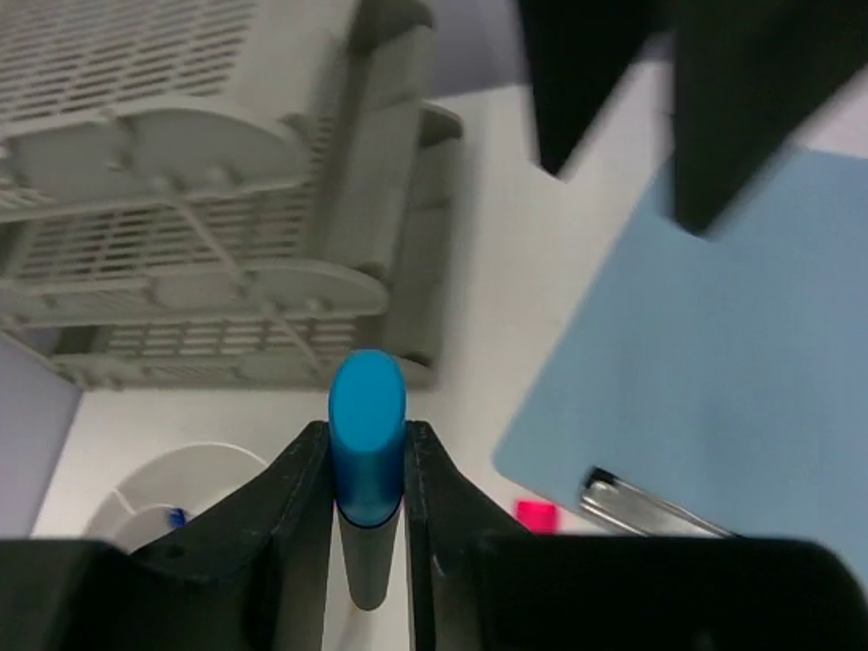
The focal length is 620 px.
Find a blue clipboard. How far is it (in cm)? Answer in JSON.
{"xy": [721, 373], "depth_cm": 38.0}
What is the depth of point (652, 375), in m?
0.39
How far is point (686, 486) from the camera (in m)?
0.36
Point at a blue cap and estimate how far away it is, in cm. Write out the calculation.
Pixel: (367, 389)
Endpoints: (367, 351), (367, 526)
Size in the image = 526 − 351 = 175 px
Actual size ≈ 3.9 cm
Depth = focal length × actual size ÷ size in the image = 620 × 3.9 ÷ 175 = 13.8 cm
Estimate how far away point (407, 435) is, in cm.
13.0
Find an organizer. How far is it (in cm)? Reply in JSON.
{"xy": [219, 108], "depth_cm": 23.6}
